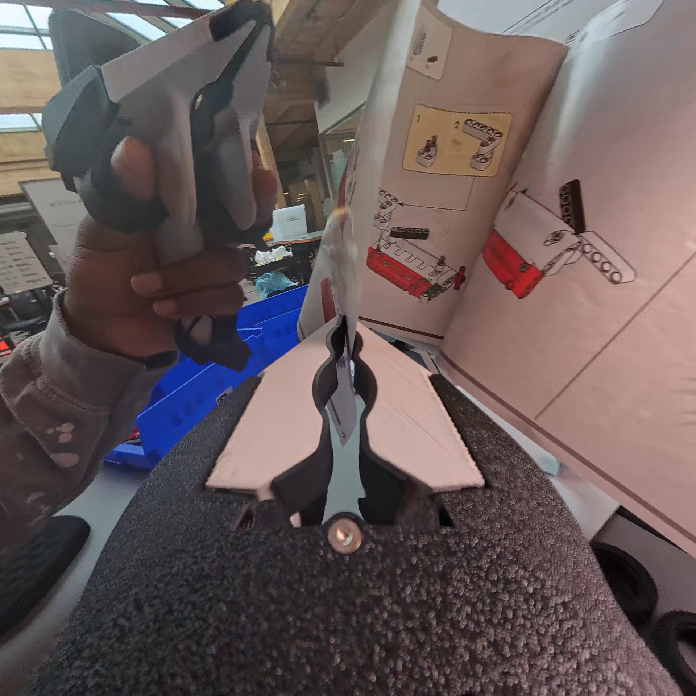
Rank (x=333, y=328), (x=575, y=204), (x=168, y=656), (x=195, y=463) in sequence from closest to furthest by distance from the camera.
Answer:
(x=168, y=656) < (x=195, y=463) < (x=333, y=328) < (x=575, y=204)

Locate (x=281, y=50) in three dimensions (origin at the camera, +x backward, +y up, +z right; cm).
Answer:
(-440.4, 448.5, -99.8)

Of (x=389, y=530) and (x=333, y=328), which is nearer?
(x=389, y=530)

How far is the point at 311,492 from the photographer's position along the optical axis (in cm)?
7.3

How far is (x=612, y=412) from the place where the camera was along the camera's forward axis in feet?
0.415

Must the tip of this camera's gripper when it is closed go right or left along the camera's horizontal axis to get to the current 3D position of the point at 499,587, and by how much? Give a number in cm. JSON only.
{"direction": "right", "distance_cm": 2.4}

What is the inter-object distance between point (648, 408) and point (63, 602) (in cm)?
48.6

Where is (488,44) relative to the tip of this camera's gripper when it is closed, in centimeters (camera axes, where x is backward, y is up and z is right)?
(-2.8, 17.4, 8.7)

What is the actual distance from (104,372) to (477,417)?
0.751 feet

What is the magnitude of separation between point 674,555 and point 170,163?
405 mm

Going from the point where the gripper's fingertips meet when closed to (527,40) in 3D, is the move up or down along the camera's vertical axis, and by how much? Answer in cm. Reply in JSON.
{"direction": "up", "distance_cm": 17.3}

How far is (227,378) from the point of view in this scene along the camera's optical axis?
51.3 centimetres

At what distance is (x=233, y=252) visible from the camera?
175mm

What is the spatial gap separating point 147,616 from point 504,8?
38.5 cm

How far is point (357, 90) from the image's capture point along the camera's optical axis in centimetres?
462.4

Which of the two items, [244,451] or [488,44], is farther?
[488,44]

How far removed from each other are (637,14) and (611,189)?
85 mm

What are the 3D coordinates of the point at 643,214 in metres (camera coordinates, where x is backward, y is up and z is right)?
(-0.129, 0.059, 0.130)

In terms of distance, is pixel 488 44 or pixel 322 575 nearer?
pixel 322 575

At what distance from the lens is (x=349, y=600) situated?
44 mm

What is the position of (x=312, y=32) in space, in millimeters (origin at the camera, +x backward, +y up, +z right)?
(-4320, 4674, -528)

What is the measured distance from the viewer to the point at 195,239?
0.542 ft

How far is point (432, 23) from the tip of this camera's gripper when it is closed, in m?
0.192

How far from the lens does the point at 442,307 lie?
210mm

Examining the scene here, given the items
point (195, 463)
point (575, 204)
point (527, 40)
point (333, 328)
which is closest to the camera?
point (195, 463)

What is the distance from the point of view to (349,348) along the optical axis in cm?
11.9

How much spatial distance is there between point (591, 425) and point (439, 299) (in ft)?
0.373
